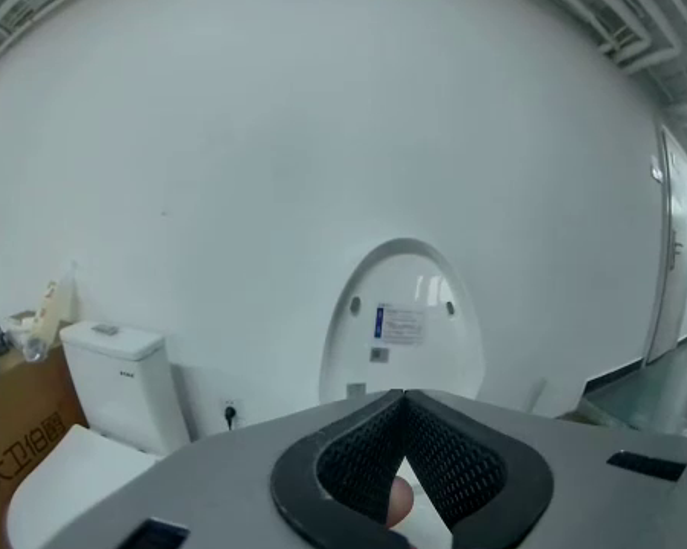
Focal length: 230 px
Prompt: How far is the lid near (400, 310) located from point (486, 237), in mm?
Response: 372

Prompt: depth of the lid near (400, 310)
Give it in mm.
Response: 588

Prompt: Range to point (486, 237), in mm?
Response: 634

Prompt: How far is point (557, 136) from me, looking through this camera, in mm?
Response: 592

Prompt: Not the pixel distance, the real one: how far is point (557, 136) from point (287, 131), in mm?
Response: 1010

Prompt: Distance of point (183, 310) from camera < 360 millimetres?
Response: No.

